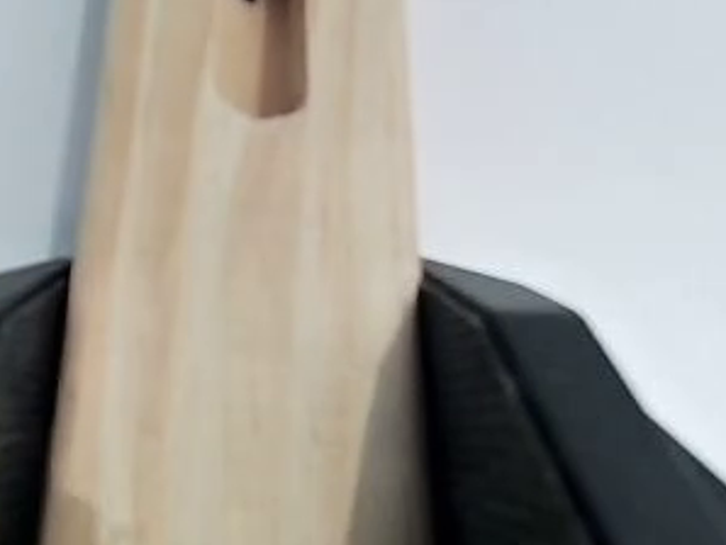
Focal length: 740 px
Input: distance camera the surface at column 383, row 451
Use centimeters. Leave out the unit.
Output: 7.9
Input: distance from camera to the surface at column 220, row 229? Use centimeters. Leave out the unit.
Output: 8.5
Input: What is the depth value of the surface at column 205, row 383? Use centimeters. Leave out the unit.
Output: 7.6
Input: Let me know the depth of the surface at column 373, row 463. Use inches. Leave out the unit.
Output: 3.1
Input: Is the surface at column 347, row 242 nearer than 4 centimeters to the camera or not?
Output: No.
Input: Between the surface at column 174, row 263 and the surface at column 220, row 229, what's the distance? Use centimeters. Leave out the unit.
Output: 0.7
